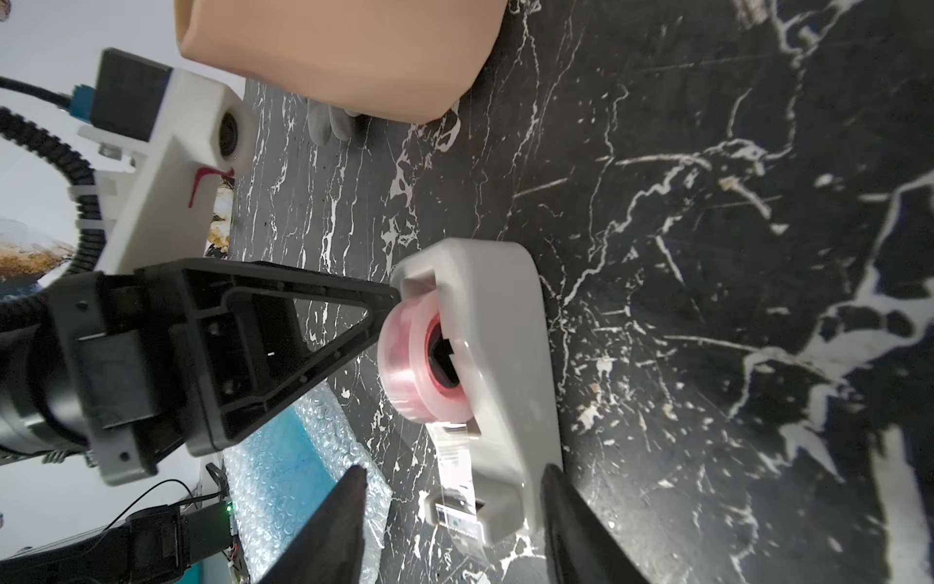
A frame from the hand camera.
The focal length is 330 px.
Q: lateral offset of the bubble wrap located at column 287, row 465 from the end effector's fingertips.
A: Probably 5.5 inches left.
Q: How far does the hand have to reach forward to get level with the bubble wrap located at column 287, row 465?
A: Around 4.8 inches forward.
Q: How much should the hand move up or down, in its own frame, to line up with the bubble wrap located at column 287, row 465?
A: Move the gripper 6.0 inches down.
